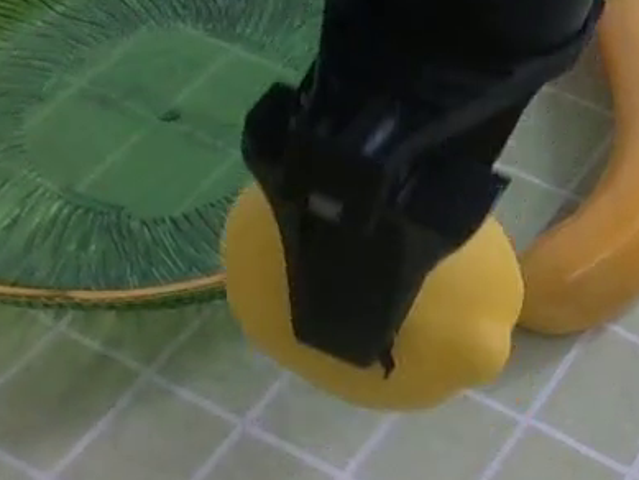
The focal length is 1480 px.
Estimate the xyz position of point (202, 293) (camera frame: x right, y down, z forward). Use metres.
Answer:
(-0.038, 0.017, 0.507)

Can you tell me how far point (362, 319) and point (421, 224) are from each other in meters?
0.04

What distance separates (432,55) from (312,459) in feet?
0.66

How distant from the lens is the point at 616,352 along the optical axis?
1.682 feet

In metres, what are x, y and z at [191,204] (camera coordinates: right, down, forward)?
(-0.048, -0.014, 0.574)

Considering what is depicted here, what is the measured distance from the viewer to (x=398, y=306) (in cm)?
36.0

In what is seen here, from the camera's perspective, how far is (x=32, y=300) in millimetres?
507

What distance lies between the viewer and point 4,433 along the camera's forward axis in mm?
507

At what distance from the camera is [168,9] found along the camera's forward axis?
2.146 feet

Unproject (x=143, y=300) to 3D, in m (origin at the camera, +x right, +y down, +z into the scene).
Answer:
(-0.056, 0.019, 0.499)

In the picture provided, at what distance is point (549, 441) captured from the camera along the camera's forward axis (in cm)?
48.8

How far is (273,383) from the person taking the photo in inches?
20.24

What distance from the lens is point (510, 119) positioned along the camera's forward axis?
0.34 m

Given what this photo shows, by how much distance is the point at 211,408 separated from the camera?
0.51 metres
